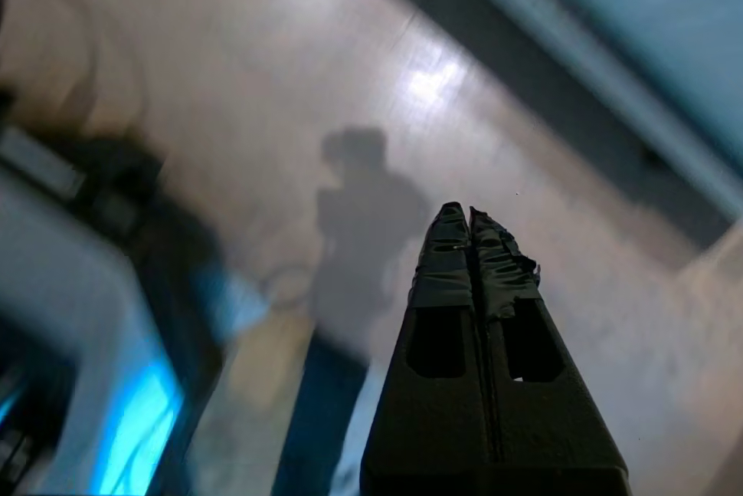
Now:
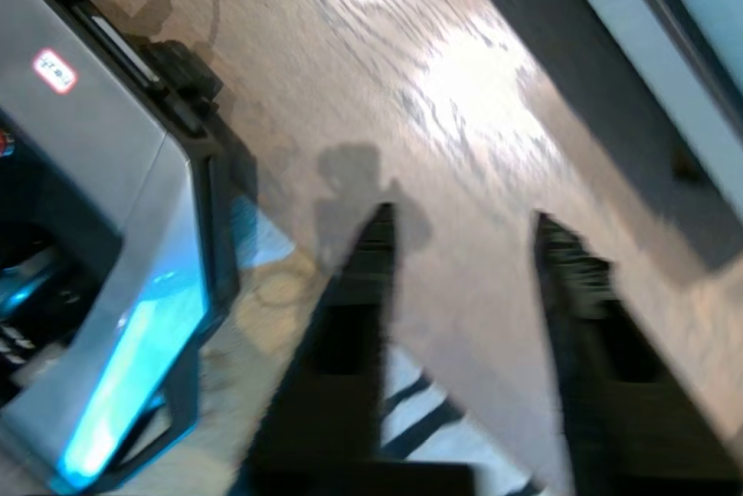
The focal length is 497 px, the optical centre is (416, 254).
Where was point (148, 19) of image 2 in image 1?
[76, 106]
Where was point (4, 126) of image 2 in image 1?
out of view
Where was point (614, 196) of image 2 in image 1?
[587, 193]
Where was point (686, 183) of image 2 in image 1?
[654, 170]
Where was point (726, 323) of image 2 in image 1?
[726, 299]
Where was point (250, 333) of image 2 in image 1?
[246, 390]
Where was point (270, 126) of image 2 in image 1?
[222, 189]
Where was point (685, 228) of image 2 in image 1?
[667, 211]
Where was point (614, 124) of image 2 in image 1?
[573, 120]
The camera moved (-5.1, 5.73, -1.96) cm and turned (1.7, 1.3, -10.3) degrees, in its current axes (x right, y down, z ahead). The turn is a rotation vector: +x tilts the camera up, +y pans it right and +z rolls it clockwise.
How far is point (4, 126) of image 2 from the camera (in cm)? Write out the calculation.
Same point in image 1: out of view, so can't triangulate
Depth by eye: about 39.8 cm
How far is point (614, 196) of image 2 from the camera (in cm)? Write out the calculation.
Same point in image 1: (587, 193)
Lens distortion: small
Without the rotation = (587, 193) rotated by (-1.7, -1.3, 10.3) degrees = (581, 238)
Parallax in y = 238 - 196 = 42 px
Pixels from centre = 238 - 254 = -16 px
Depth = (focal length * move down - pixels from centre * move ahead) / parallax = (497 * 5.73 - (-16) * (-1.96)) / 42 = (2847.81 - 31.36) / 42 = 2816.45 / 42 = 67.1 cm
